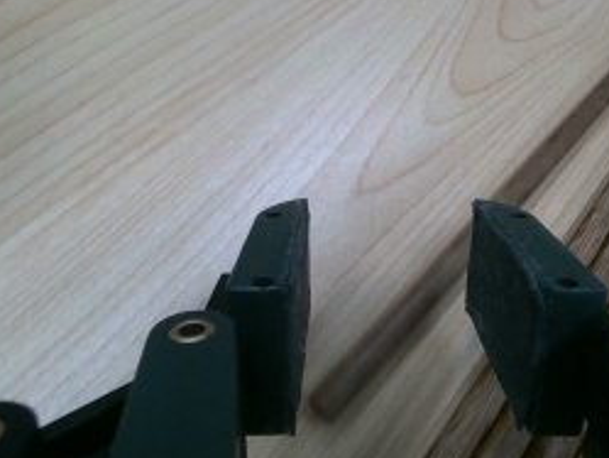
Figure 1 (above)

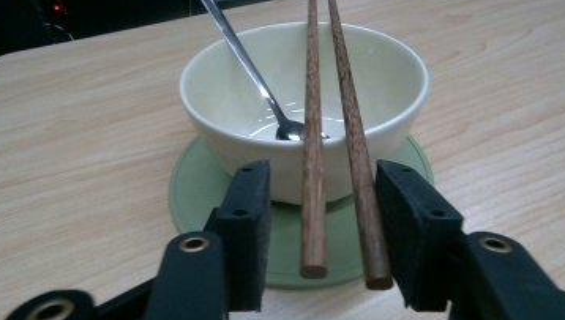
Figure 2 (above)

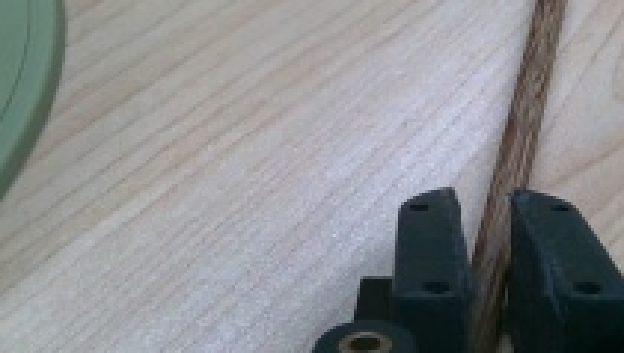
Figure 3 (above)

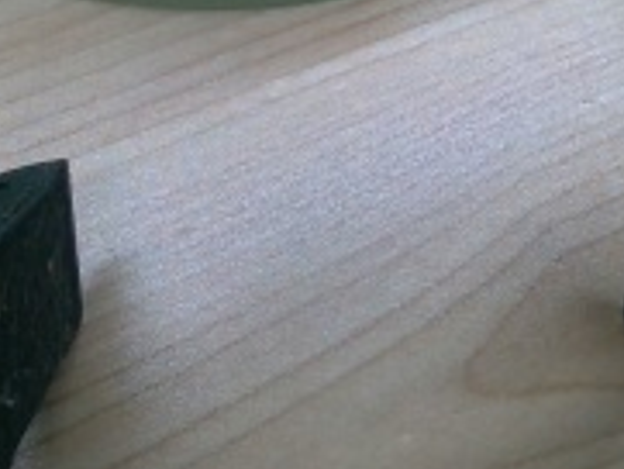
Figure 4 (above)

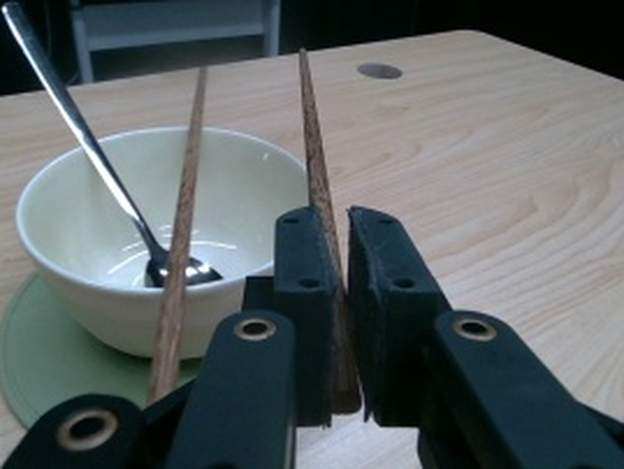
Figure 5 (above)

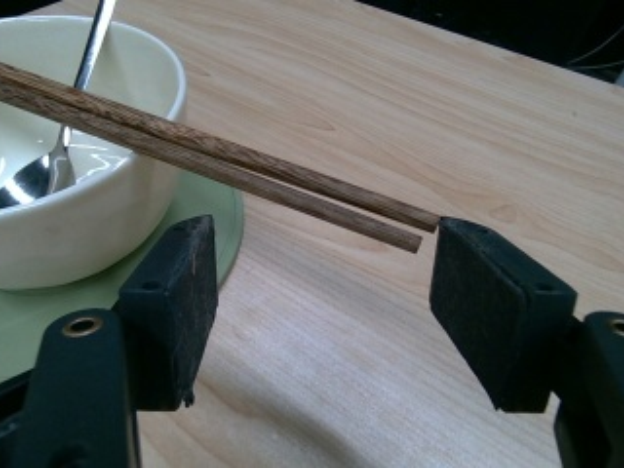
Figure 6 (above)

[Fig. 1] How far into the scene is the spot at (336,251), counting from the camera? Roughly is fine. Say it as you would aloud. Twelve centimetres.
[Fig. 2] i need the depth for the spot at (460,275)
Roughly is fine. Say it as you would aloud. Seven centimetres.
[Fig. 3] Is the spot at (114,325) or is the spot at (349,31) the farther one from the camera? The spot at (349,31).
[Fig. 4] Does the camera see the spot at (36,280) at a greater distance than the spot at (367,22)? No.
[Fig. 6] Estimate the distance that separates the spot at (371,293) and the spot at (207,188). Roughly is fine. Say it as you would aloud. Nine centimetres.
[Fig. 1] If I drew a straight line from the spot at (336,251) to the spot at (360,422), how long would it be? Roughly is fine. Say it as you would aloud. Four centimetres.
